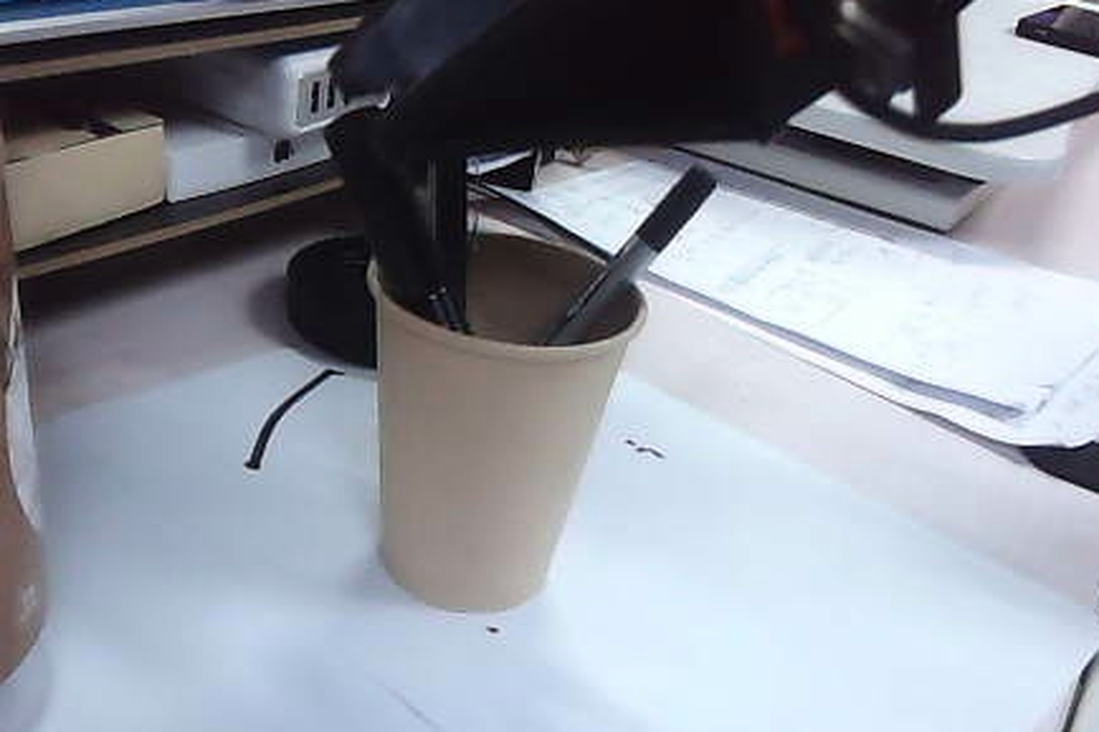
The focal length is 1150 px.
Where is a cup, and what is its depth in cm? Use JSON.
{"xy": [487, 411], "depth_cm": 29.5}
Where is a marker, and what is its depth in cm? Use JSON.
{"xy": [695, 183], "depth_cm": 30.8}
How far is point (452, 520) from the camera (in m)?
0.32
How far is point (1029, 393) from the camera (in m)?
0.51
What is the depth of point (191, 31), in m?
0.42
